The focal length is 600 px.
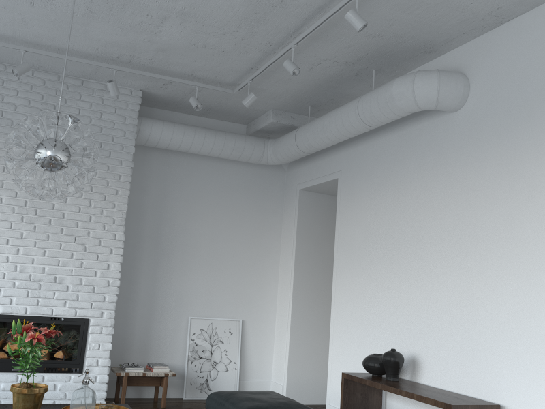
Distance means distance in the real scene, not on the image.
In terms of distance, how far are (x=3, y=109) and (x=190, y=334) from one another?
3082mm

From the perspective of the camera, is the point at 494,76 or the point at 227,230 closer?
the point at 494,76

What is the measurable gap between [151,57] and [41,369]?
3.06m

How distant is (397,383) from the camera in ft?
14.8

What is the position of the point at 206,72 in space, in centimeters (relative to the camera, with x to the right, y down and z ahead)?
(-63, -125, 571)

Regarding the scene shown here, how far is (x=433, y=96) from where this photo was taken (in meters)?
4.53

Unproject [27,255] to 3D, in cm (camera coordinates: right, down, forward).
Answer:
(-232, 48, 577)

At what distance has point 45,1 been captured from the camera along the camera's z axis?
446 centimetres

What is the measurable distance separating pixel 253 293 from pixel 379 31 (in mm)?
3727

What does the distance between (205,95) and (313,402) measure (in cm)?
366

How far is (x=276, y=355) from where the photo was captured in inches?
283

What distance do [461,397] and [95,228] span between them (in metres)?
3.76

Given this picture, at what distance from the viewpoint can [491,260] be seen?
4.14 m

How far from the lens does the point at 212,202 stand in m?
7.16

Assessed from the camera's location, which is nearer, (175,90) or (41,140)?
(41,140)

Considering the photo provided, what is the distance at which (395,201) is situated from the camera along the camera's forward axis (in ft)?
17.3

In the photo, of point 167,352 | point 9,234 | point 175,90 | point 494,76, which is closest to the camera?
point 494,76

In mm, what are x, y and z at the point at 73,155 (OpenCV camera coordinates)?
(-1249, -310, 3787)

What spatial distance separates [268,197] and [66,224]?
250cm

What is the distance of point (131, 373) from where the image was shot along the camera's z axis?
6058 millimetres

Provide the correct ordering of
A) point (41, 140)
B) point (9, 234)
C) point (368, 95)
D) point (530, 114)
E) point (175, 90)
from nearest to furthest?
point (41, 140) < point (530, 114) < point (368, 95) < point (9, 234) < point (175, 90)

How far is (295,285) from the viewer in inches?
277

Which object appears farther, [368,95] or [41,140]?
[368,95]
